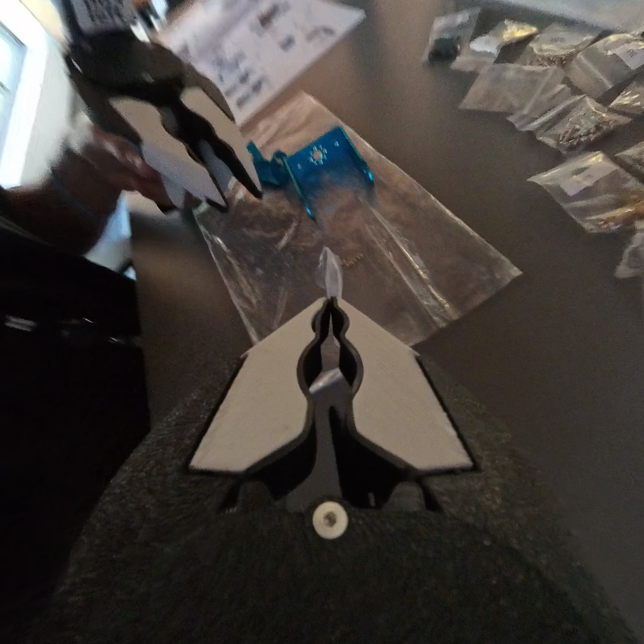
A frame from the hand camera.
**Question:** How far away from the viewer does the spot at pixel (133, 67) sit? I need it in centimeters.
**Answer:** 22.4 cm

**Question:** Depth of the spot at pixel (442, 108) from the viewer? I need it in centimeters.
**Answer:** 25.0 cm

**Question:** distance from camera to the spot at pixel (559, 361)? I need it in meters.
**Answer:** 0.151 m

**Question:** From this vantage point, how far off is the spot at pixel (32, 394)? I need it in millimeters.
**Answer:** 235 mm

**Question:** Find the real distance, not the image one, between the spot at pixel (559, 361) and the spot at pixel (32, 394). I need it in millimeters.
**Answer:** 357 mm

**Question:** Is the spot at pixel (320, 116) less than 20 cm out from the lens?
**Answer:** no

